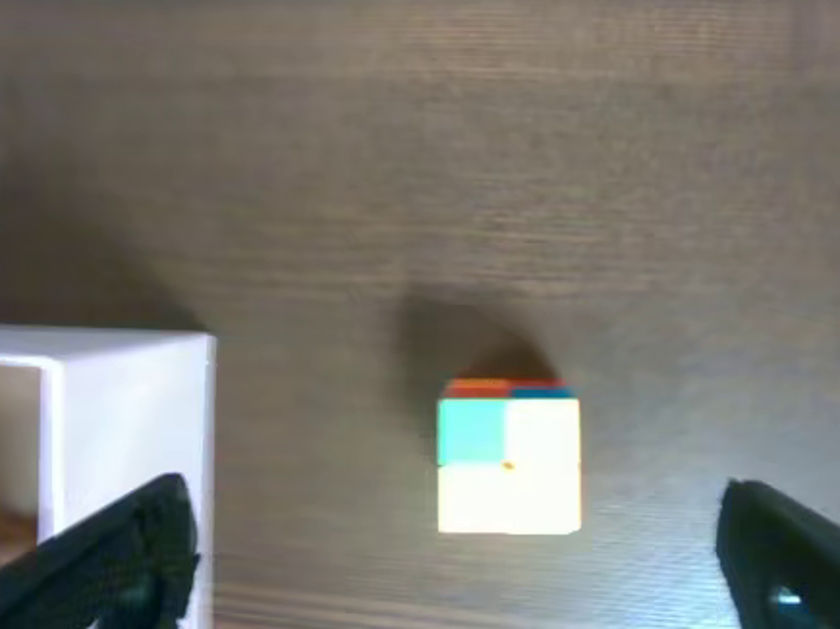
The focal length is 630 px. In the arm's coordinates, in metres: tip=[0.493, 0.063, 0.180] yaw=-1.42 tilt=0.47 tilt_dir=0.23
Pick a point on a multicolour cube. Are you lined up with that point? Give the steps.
Multicolour cube: at (510, 419)
Where the gripper would land: (479, 378)
Gap right in the image ≈ 0.012 m
Gap up in the image ≈ -0.011 m
Image right, in the arm's axes = (cos(yaw), sin(yaw)) = (cos(-1.42), sin(-1.42)) = (0.150, -0.989)
Image up, in the arm's axes = (-sin(yaw), cos(yaw)) = (0.989, 0.150)
Move = gap right × image right + gap up × image up = 0.012 × (0.150, -0.989) + (-0.011) × (0.989, 0.150) = (-0.009, -0.014) m
New position = tip + move = (0.493, 0.063) + (-0.009, -0.014) = (0.484, 0.049) m
Length of the move = √((-0.009)² + (-0.014)²) = 0.017 m
Lined up (within 0.02 m)? 0.017 < 0.02, so yes
